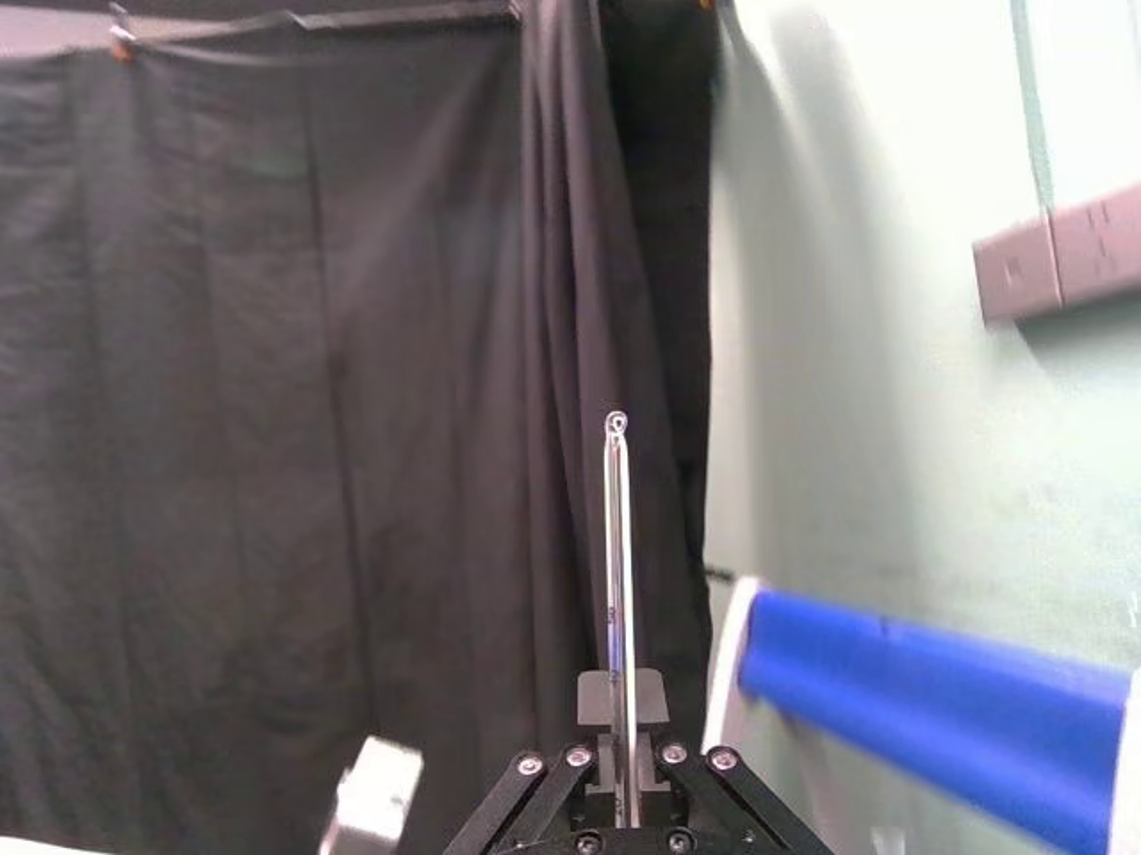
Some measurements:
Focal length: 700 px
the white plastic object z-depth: 19.3 inches
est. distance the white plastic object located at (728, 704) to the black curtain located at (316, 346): 37.1 inches
